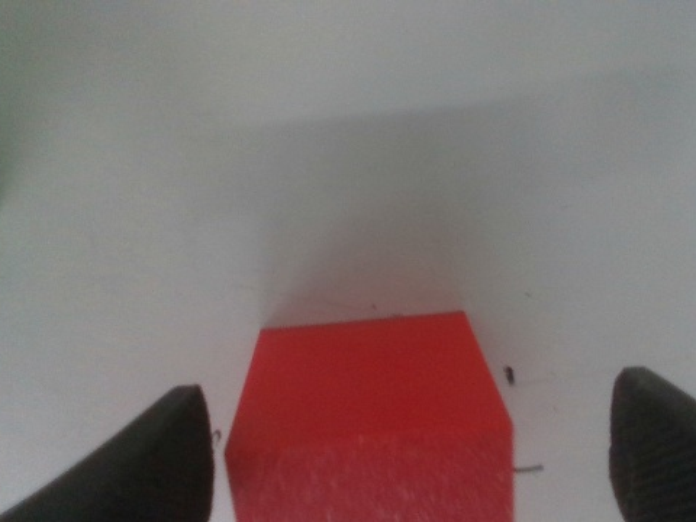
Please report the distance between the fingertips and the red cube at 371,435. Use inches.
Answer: 0.5 inches
